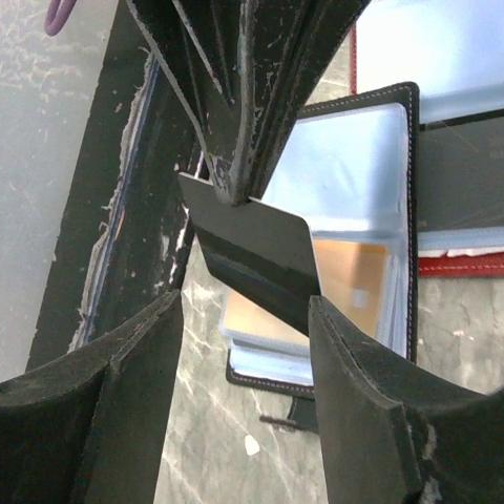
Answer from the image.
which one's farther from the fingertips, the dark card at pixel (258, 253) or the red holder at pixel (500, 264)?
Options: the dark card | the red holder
the red holder
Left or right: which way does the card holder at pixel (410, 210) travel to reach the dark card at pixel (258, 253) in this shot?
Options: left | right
left
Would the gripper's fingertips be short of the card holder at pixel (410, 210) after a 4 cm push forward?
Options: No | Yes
Yes
